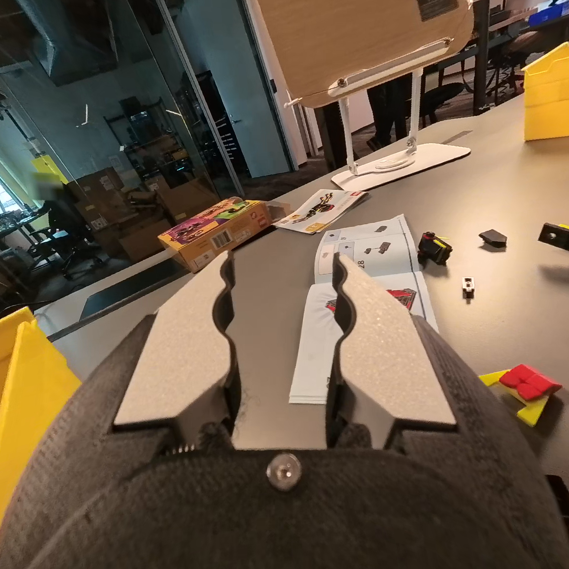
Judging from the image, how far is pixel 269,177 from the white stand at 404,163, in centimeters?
It's about 423 cm.

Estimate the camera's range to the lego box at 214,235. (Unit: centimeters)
Around 43 cm.

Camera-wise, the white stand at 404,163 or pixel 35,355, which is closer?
Pixel 35,355 is closest.

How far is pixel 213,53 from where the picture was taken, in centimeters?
I'd estimate 395 cm.

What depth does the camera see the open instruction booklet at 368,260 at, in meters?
I'd estimate 0.28 m.

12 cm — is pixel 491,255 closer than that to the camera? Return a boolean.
false

